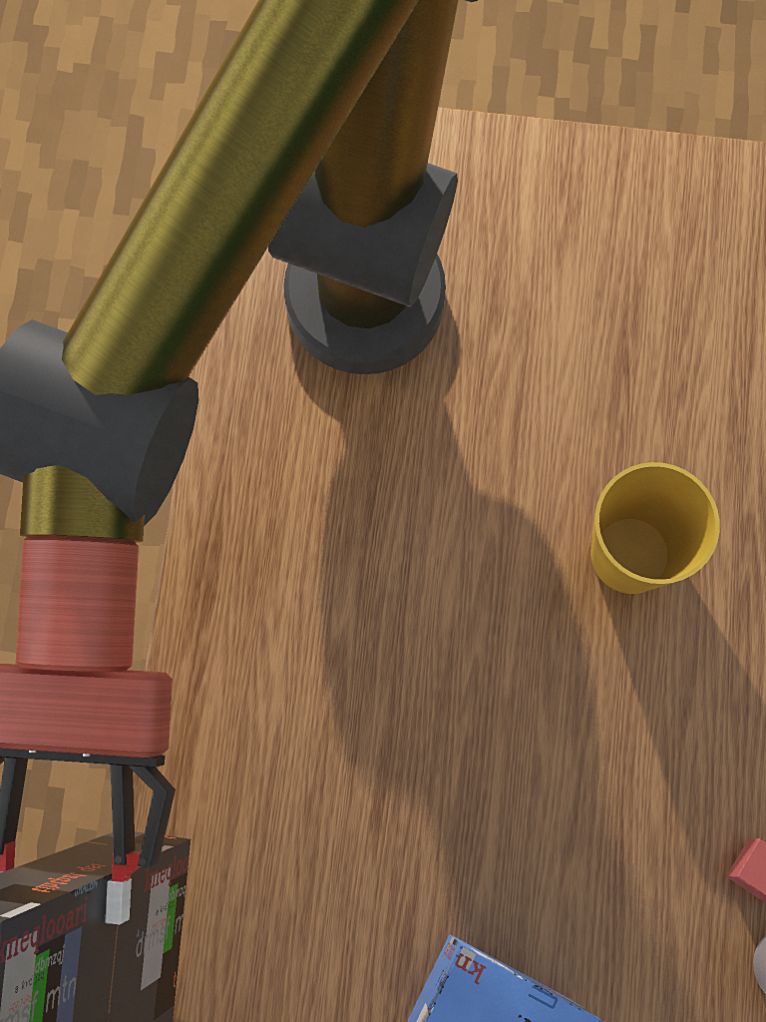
What is the depth value of the cup near (652, 528)?
a. 66.0 centimeters
b. 108.3 centimeters
c. 40.2 centimeters
Answer:
b
Report the depth difference of the point at (491, 66) with respect to the point at (433, 152).
a. 38.0 centimeters
b. 92.6 centimeters
c. 59.3 centimeters
d. 144.4 centimeters
Answer:
b
Which of these is closer to the viewer: the point at (509, 937) or the point at (294, 177)?
a. the point at (509, 937)
b. the point at (294, 177)
Answer:
b
Give me the depth of the point at (372, 962).
a. 56.5 centimeters
b. 180.0 centimeters
c. 100.9 centimeters
Answer:
c
